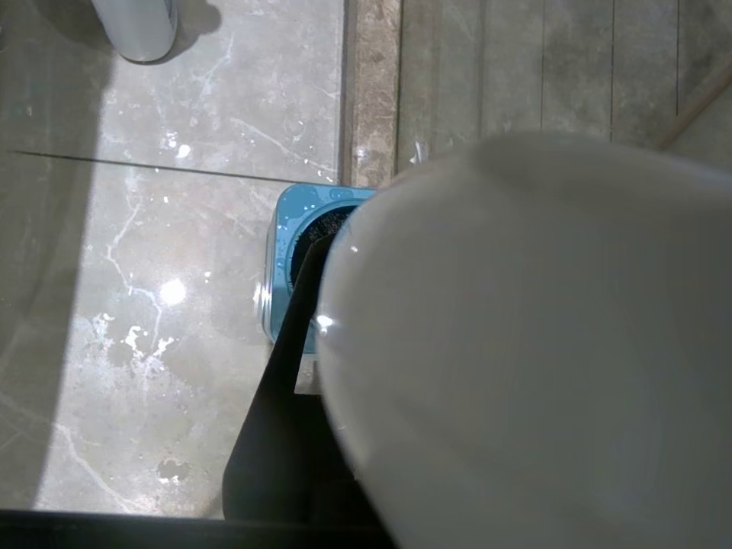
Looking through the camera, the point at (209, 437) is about 42.9 cm away.
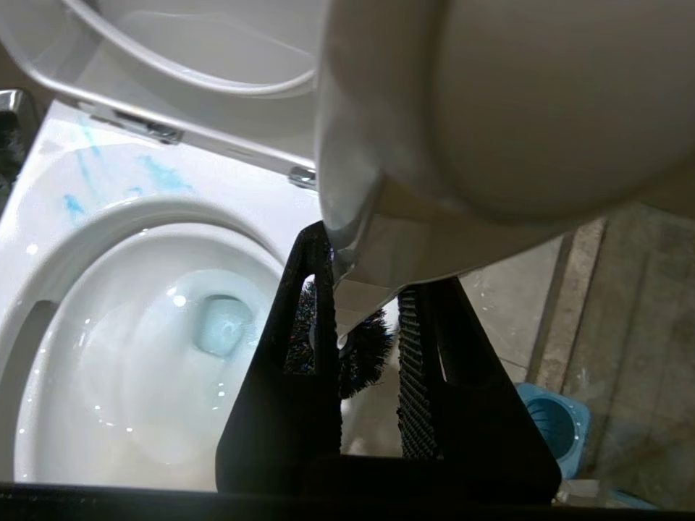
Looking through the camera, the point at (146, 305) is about 54.7 cm away.
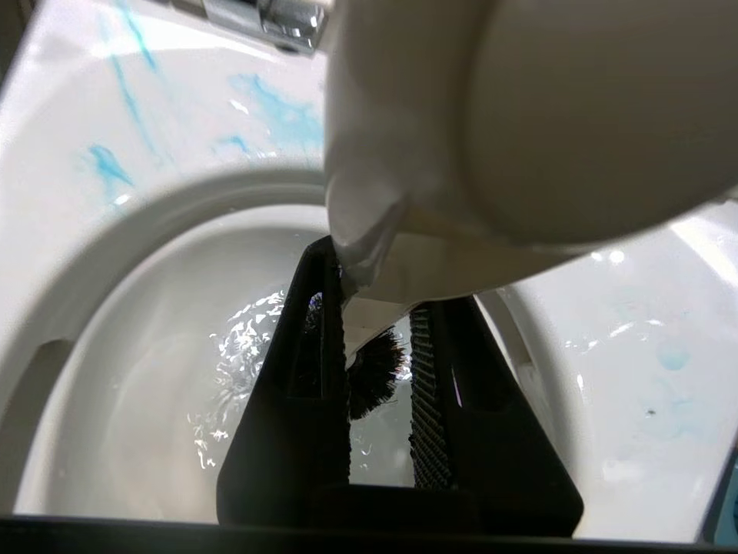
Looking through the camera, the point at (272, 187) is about 26.2 cm away.
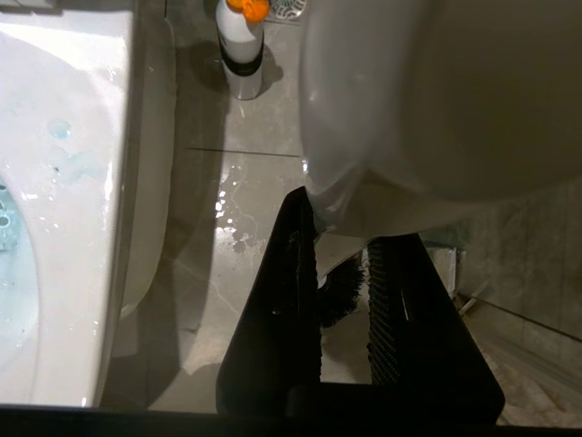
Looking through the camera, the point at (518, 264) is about 74.8 cm away.
